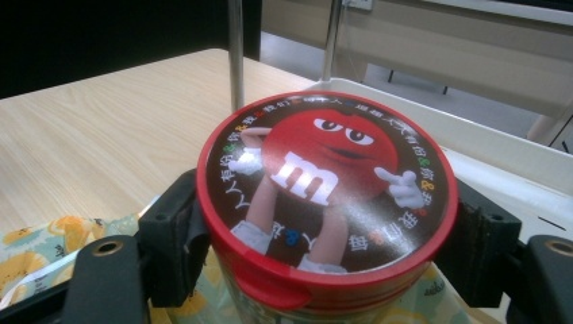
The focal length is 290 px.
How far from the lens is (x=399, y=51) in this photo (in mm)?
1680

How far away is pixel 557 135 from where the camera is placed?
52.50 inches

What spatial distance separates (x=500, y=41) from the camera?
4.552 feet

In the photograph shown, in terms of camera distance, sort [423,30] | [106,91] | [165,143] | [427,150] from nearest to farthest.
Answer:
[427,150]
[165,143]
[106,91]
[423,30]

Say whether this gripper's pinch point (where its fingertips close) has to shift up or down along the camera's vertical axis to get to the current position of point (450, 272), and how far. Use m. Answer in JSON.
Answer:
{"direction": "down", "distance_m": 0.024}

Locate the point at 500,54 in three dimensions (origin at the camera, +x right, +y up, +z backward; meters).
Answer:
(1.031, 0.515, -1.399)

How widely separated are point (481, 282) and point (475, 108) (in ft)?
8.079

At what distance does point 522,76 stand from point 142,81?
1.636m

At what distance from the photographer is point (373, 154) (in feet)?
0.266

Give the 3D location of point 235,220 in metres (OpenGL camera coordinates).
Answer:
(-0.011, -0.013, -0.065)

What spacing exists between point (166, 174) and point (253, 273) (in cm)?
30.4

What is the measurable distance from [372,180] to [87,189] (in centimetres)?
32.9

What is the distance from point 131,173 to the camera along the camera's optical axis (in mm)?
333

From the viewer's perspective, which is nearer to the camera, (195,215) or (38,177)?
(195,215)

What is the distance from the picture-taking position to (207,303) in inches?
7.11

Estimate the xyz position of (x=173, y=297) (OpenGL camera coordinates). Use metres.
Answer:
(-0.027, -0.032, -0.070)

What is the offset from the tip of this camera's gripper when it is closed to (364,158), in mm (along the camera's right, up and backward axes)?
(12, 7, 32)

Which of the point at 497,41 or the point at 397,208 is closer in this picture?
the point at 397,208

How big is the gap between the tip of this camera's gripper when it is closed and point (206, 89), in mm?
456

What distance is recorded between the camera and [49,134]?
1.240 feet

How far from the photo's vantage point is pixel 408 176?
0.077 meters

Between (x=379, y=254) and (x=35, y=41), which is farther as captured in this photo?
(x=35, y=41)

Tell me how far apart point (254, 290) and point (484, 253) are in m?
0.054

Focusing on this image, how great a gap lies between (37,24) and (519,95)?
1.862 metres

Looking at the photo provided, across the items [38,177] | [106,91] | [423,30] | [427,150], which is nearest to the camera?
[427,150]

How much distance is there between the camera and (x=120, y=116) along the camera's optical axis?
16.85 inches

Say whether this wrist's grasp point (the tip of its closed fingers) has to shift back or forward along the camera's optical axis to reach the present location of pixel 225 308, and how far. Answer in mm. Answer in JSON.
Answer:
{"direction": "forward", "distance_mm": 69}
